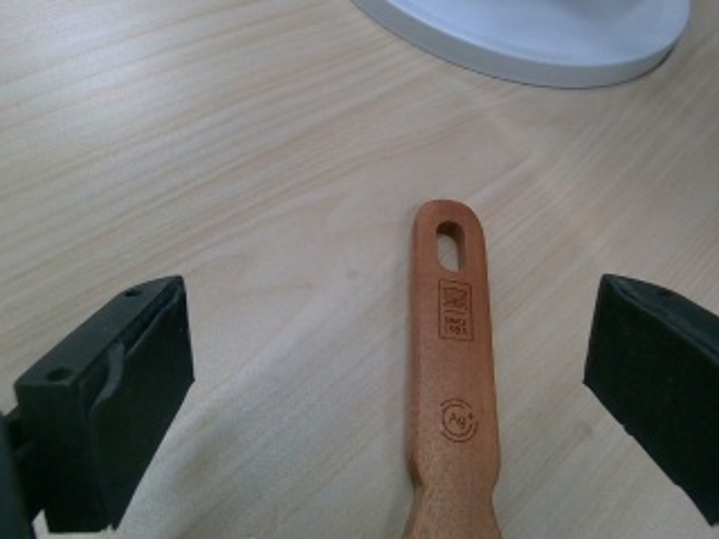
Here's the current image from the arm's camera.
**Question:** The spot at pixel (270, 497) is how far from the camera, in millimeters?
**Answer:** 126 millimeters

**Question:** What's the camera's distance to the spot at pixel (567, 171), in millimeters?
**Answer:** 205 millimeters

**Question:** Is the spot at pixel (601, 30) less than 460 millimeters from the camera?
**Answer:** yes

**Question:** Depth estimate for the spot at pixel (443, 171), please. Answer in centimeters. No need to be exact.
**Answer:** 19 centimeters

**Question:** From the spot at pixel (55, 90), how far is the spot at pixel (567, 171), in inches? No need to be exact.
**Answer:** 8 inches

